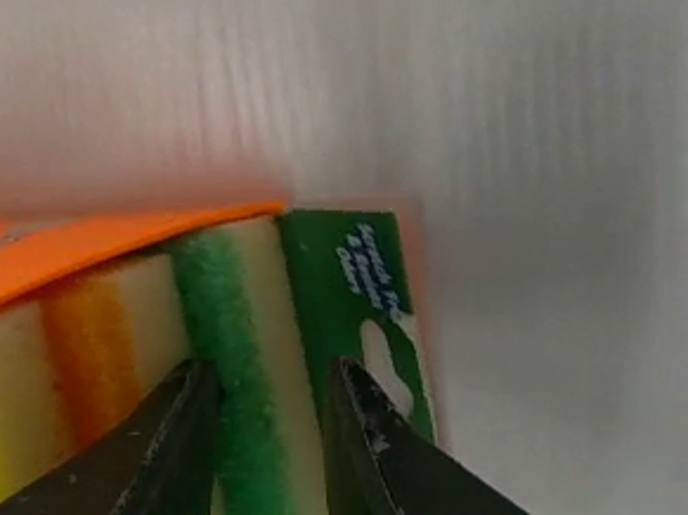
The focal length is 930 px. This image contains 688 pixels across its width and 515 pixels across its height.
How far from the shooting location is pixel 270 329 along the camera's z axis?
0.487ft

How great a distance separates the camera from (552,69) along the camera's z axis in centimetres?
13.3

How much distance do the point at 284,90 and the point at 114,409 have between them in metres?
0.06

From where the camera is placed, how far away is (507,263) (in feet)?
0.48

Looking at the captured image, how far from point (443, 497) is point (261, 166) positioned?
0.08m

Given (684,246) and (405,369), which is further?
(405,369)

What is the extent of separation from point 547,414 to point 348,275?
39 mm

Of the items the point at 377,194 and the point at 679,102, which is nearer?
the point at 679,102

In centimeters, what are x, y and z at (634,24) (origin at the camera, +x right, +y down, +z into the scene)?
(3.9, -3.1, 12.7)

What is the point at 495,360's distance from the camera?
0.15 m

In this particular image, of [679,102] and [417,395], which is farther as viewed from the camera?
[417,395]

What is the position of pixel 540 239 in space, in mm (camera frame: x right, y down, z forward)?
(29, -3, 142)

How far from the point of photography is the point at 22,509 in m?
0.09

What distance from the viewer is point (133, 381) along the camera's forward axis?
13.3 centimetres

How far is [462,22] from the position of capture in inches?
5.36

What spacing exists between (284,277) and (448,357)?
3.0cm

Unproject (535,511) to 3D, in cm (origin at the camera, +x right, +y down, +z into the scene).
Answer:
(3.2, 4.2, 15.6)

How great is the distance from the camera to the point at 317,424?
0.16 meters

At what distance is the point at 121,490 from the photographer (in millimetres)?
90

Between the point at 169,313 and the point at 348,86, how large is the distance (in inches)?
1.78
